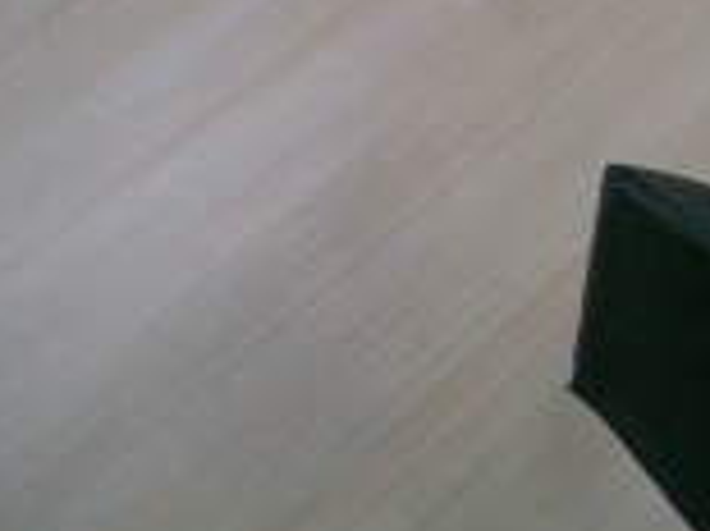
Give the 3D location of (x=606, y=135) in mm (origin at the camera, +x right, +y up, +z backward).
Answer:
(36, 20, -161)

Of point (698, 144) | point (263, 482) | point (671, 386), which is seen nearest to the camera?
point (671, 386)

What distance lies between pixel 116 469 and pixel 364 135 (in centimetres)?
6.0

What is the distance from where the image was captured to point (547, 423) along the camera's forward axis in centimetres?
14.2

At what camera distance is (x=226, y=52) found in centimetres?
14.6

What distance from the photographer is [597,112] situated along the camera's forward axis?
16.2 centimetres

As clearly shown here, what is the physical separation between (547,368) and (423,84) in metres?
0.044

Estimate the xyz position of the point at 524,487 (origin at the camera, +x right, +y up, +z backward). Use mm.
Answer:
(20, -28, -138)

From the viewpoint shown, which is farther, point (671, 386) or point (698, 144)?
point (698, 144)

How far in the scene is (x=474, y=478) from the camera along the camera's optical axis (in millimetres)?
136

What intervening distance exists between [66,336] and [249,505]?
0.101 feet

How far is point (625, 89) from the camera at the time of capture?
0.541ft

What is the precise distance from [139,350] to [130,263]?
12 millimetres

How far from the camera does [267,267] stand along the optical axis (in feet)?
0.450

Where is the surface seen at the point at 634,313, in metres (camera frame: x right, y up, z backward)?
(0.024, -0.004, -0.099)

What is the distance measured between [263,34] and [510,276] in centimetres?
5.0

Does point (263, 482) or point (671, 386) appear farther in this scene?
point (263, 482)

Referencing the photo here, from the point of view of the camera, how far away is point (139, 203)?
0.440 ft

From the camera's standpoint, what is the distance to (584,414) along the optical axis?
144 millimetres

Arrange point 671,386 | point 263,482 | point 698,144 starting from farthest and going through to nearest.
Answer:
1. point 698,144
2. point 263,482
3. point 671,386

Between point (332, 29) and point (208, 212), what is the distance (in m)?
0.037

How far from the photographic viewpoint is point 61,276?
0.418ft

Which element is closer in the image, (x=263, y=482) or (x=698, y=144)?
(x=263, y=482)
